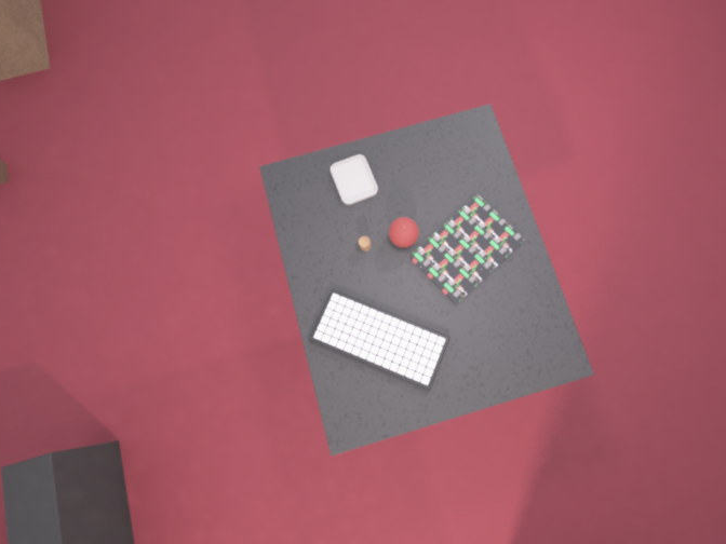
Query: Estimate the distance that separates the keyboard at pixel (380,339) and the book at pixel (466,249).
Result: 29.8 cm
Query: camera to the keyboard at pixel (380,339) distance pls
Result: 113.0 cm
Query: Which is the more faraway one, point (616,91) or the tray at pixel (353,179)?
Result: point (616,91)
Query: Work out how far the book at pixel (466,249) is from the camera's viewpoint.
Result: 116.8 cm
